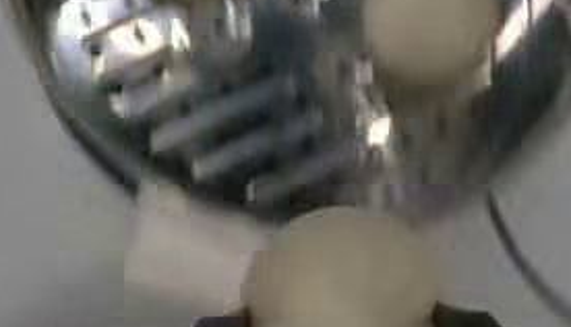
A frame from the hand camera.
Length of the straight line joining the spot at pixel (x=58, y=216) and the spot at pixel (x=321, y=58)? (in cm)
23
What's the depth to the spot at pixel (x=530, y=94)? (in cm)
34
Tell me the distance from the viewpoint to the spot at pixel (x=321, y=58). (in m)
0.38
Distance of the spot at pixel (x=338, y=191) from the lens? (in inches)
15
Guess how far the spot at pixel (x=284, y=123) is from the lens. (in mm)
374
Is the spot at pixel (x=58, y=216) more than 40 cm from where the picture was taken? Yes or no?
Yes
